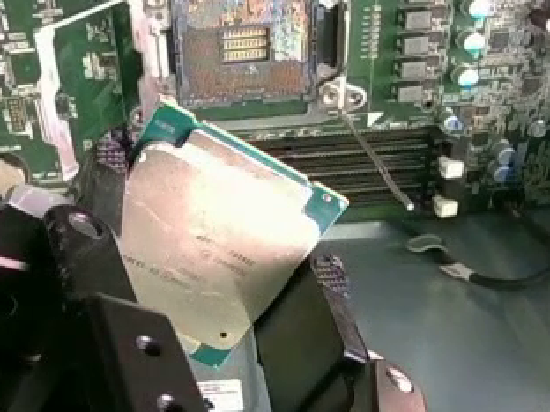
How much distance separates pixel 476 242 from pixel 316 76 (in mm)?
108

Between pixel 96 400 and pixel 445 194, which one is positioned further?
pixel 445 194

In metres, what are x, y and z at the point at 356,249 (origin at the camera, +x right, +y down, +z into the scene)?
(0.038, 0.021, 0.341)

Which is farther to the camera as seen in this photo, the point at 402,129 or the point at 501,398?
the point at 402,129

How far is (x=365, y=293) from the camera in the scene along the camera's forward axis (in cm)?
31.1

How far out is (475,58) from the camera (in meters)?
0.32

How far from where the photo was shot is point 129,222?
142mm

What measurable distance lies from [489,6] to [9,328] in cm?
25.3

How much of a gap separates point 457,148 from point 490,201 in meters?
0.05

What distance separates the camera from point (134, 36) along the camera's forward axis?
0.28 meters

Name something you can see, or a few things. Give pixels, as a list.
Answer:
- cpu cover (50, 85)

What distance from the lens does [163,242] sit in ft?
0.48

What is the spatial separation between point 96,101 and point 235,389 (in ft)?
0.46

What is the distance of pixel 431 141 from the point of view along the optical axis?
0.33 meters

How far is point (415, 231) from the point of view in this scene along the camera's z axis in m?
0.35

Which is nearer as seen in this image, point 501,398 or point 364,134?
point 501,398

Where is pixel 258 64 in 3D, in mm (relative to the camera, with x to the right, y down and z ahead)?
(-8, -59, 302)

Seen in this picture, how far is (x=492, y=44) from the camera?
12.39 inches
